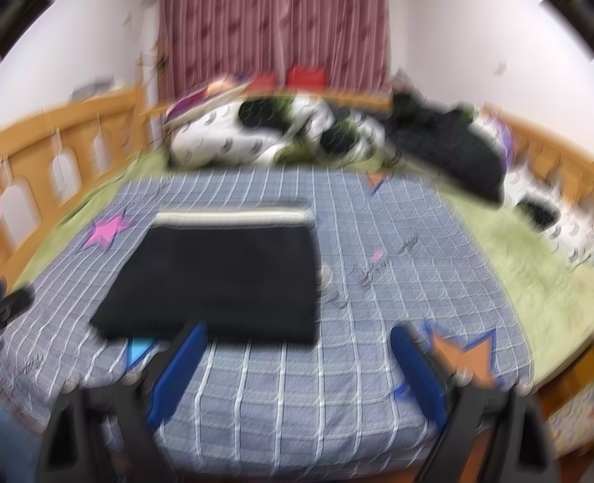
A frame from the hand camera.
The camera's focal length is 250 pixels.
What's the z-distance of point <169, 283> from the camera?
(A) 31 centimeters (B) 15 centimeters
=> A
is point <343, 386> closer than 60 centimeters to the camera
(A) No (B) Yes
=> B
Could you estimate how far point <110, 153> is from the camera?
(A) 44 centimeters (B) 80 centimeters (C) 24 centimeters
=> B
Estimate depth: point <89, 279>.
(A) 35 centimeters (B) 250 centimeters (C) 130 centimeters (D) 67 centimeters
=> A
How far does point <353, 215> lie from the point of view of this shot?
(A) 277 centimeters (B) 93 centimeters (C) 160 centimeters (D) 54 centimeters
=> D
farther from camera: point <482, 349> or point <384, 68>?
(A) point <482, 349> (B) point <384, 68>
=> B
